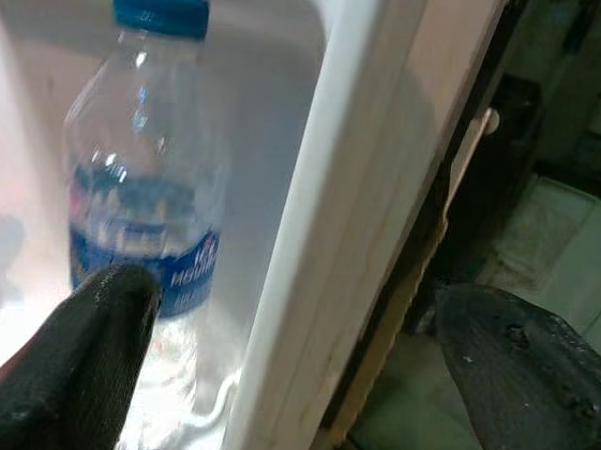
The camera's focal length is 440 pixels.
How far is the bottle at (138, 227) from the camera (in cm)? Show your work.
Real span ≈ 5.8 cm
Edge pixels: (71, 231), (220, 223)
Span in the image = √((220 - 71)² + (231 - 223)²) = 149 px
Distance = focal length × real span / span in the image = 440 × 5.8 / 149 = 17.1 cm
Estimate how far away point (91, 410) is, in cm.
6.7
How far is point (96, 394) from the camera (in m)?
0.07
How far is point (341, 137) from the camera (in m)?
0.14
